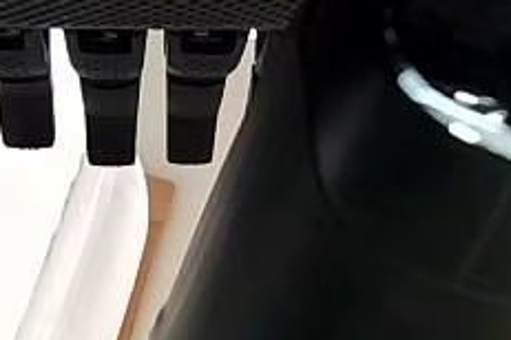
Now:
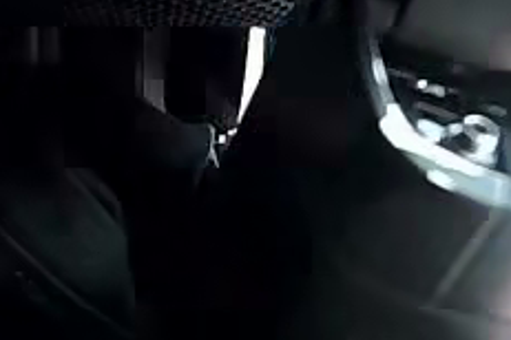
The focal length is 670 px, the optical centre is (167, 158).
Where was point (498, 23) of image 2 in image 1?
moved
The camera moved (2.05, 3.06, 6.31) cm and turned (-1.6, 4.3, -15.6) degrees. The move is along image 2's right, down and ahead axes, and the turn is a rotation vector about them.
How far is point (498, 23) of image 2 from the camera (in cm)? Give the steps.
Match in image 1: it moved, so can't triangulate
Estimated depth ≈ 6.9 cm
